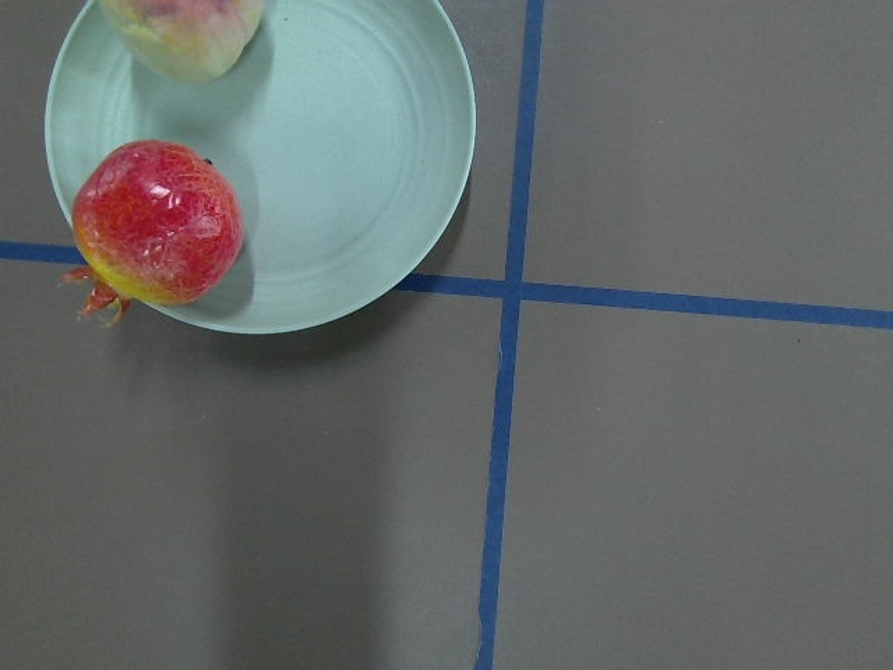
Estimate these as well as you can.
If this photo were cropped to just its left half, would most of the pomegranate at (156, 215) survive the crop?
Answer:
yes
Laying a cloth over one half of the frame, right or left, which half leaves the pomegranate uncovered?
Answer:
right
